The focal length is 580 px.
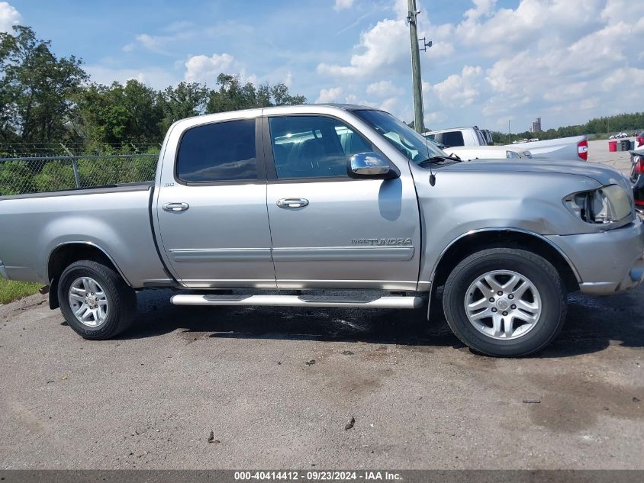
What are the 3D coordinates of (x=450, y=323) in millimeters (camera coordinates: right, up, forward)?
(984, -625, 4415)

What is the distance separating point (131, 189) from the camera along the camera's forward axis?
5.35 meters

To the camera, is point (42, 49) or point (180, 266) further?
point (42, 49)

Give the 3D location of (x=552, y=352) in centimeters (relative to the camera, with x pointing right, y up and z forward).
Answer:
(177, -85, 442)

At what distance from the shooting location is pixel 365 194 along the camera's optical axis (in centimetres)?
449

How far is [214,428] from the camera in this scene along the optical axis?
145 inches

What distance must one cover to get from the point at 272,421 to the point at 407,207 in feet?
6.07

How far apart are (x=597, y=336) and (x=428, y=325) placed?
1405 millimetres

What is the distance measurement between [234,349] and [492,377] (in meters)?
2.25

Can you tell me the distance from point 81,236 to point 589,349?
4.54 metres

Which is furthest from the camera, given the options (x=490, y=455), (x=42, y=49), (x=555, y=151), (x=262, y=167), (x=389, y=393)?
(x=42, y=49)

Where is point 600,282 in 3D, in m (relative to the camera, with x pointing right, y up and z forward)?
(1.97, -0.29, 4.08)

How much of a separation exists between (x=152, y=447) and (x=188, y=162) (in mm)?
2616

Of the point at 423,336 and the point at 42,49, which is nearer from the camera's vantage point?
the point at 423,336

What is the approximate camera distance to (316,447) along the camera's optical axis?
3357 mm

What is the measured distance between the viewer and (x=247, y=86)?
41715 mm

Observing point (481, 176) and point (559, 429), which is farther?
point (481, 176)

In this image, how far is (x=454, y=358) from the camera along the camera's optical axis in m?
4.47

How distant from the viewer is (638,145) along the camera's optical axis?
12.7 meters

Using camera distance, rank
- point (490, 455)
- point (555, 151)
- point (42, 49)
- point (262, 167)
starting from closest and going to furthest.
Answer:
point (490, 455), point (262, 167), point (555, 151), point (42, 49)

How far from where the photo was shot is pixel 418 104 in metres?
18.8

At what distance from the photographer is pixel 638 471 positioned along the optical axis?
112 inches

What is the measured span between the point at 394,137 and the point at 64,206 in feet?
10.5
